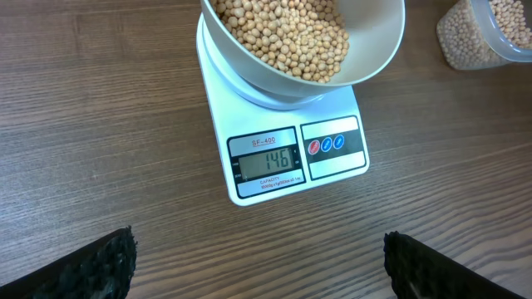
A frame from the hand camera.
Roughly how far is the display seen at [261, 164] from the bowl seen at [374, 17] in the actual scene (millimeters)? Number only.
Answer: 166
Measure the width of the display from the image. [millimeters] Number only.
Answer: 20
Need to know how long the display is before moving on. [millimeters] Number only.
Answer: 51
